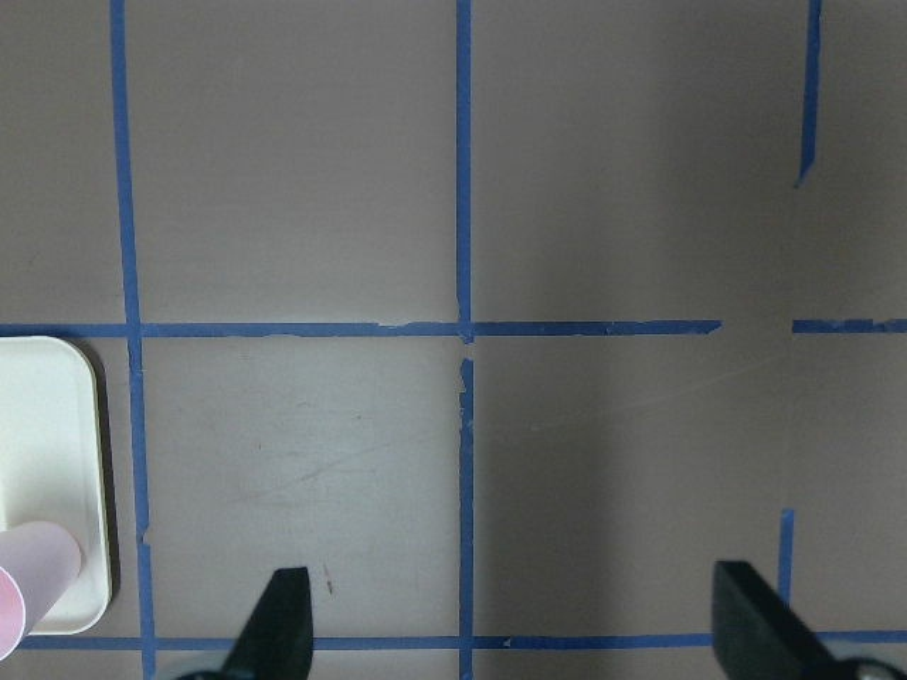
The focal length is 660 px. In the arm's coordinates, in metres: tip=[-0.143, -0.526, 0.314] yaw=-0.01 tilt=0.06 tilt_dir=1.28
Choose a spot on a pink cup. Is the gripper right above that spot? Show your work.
Pink cup: pixel (38, 553)
Spot straight below the gripper: (470, 397)
Gap right in the picture ≈ -0.295 m
Gap up in the picture ≈ -0.095 m
Picture right, in the arm's axes = (cos(yaw), sin(yaw)) = (cos(-0.01), sin(-0.01)) = (1.000, -0.010)
Picture up, in the arm's axes = (-sin(yaw), cos(yaw)) = (0.010, 1.000)
Move = gap right × picture right + gap up × picture up = -0.295 × (1.000, -0.010) + (-0.095) × (0.010, 1.000) = (-0.296, -0.092) m
New position = tip + move = (-0.143, -0.526) + (-0.296, -0.092) = (-0.439, -0.618) m
Distance to move = √((-0.296)² + (-0.092)²) = 0.310 m
Lined up (within 0.02 m)? 0.310 ≥ 0.02, so no
